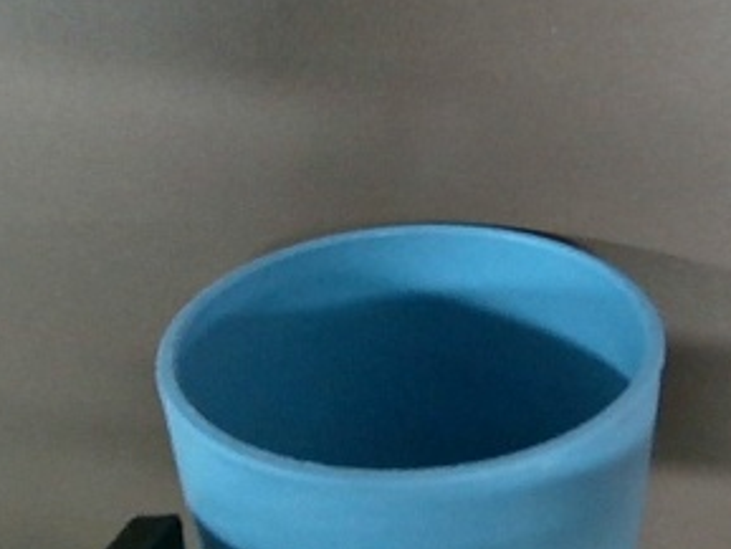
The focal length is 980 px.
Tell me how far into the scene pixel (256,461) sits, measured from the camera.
5.5 inches
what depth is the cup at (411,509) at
5.3 inches
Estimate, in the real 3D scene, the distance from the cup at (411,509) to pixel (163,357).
2.0 inches
